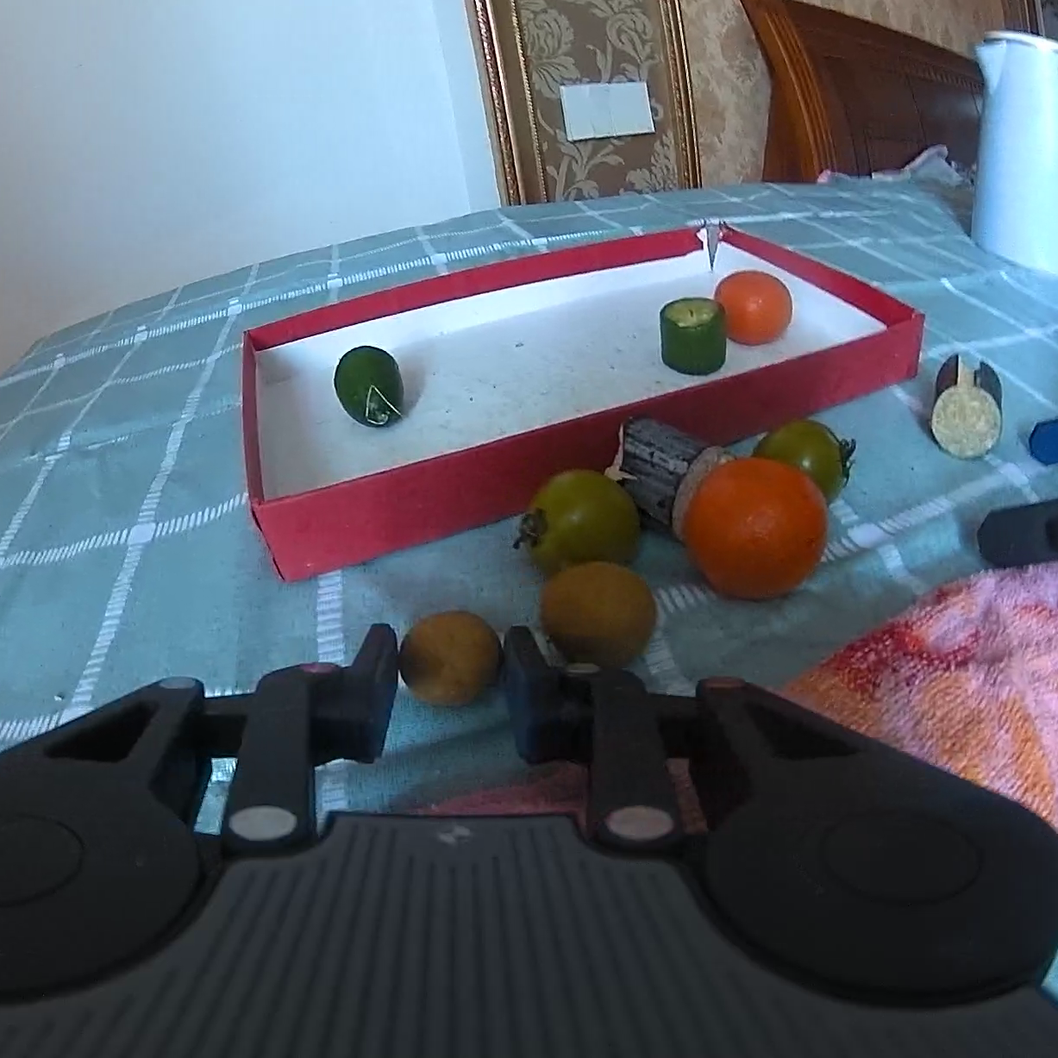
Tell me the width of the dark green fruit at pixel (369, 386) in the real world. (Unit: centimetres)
It's about 3.1 centimetres across.
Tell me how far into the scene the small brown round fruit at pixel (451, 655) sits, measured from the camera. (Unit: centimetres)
14.5 centimetres.
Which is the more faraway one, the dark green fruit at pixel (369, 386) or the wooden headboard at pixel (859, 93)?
The wooden headboard, by depth.
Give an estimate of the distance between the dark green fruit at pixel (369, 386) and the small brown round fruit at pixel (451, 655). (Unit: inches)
6.3 inches or so.
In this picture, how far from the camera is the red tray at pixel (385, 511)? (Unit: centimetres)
Depth: 20.8 centimetres.
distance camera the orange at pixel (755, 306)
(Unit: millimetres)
About 288 millimetres.
